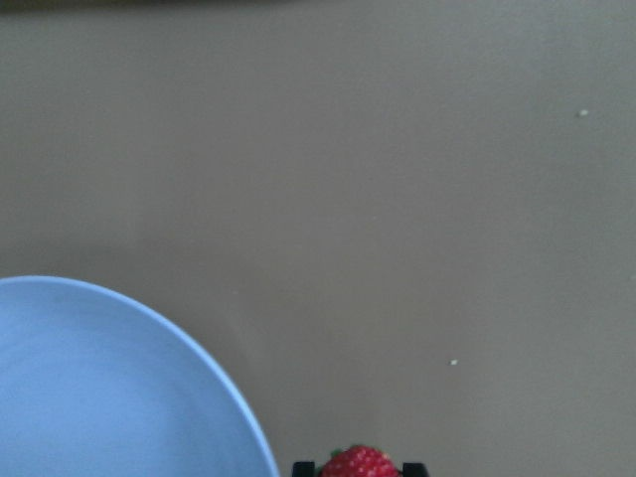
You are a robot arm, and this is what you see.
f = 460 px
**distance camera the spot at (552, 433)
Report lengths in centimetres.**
20.0

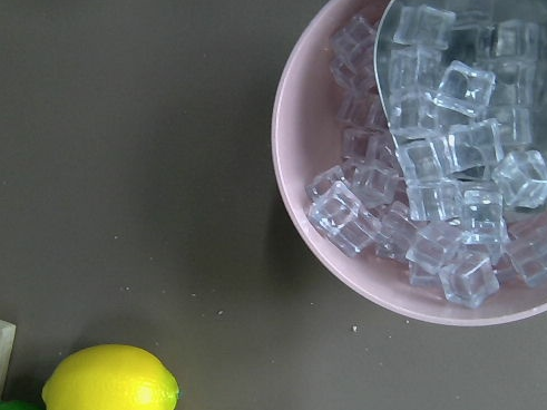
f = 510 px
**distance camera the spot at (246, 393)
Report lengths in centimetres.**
38.1

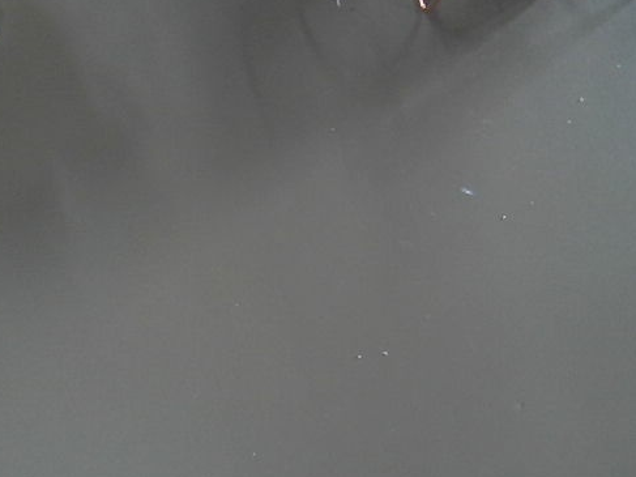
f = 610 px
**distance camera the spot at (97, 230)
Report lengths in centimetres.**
39.1

